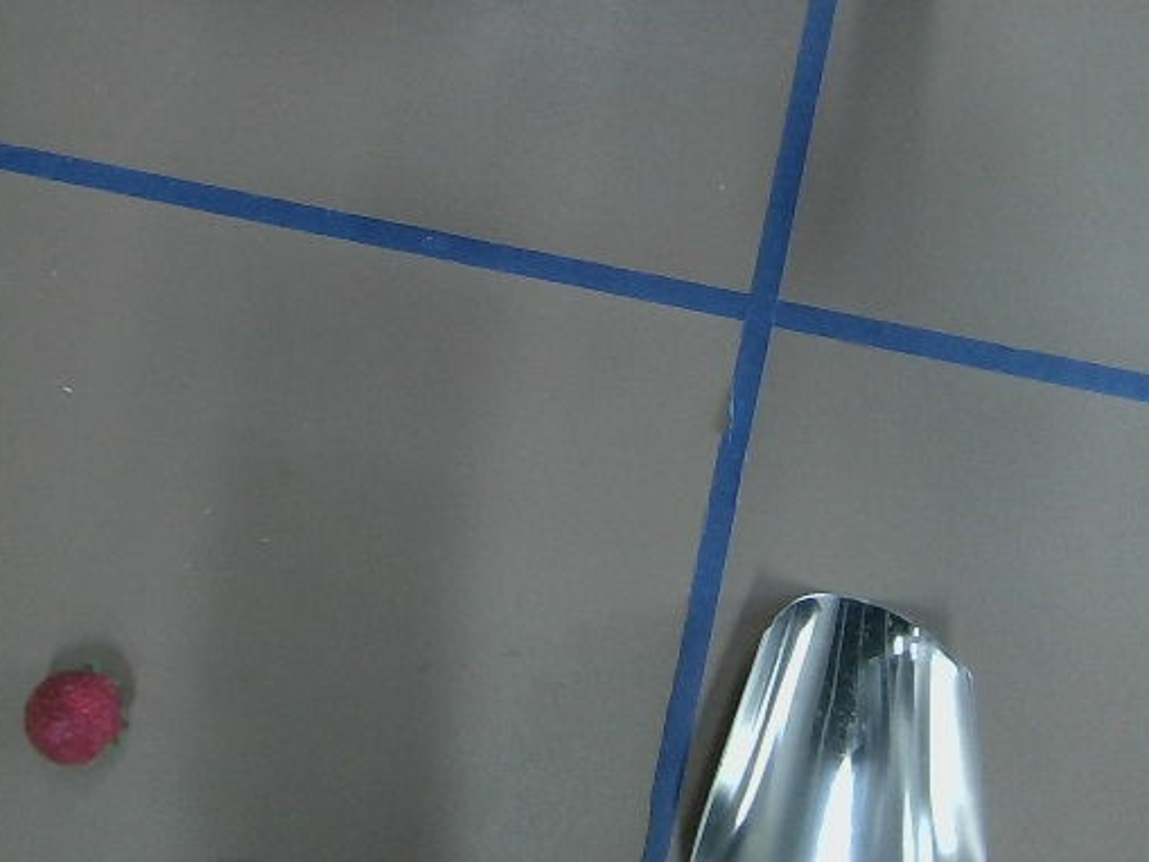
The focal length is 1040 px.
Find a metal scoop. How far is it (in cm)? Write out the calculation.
Location: (847, 761)
Endpoints: (732, 727), (974, 727)
Size in pixels = 974 − 732 = 242 px
True size ≈ 8.3 cm
Distance from the camera = focal length × true size ÷ size in pixels = 1040 × 8.3 ÷ 242 = 35.7 cm
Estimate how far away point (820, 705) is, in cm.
35.6
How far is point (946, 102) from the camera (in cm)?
37.9
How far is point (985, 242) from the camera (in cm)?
37.6
